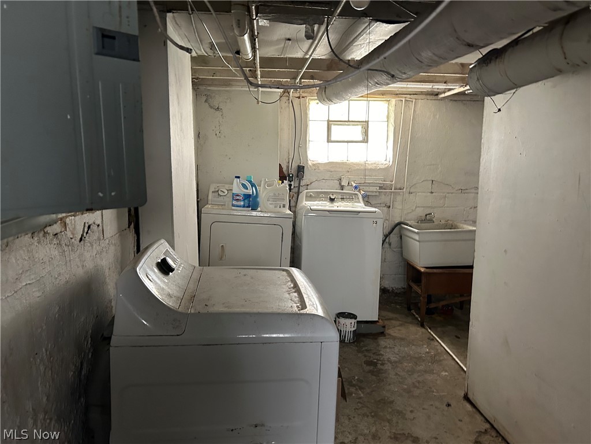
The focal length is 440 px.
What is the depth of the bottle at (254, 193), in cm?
366.0
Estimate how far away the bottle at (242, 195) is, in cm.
368.5
